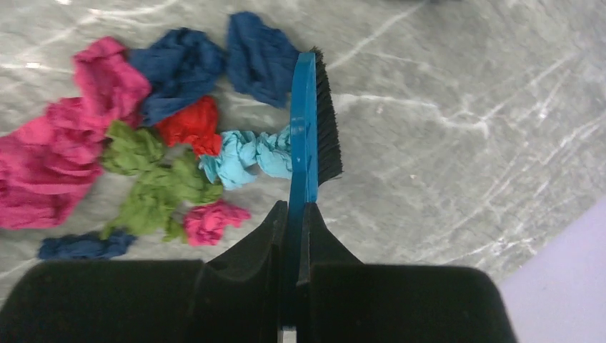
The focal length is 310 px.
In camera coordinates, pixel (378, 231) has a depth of 29cm.
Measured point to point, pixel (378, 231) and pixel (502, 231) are 17cm apart.
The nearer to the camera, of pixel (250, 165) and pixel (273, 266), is pixel (273, 266).
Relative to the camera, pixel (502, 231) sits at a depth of 36cm.
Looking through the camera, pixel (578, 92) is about 29cm away.
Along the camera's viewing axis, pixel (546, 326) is 38cm out.
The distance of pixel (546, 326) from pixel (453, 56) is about 37cm.
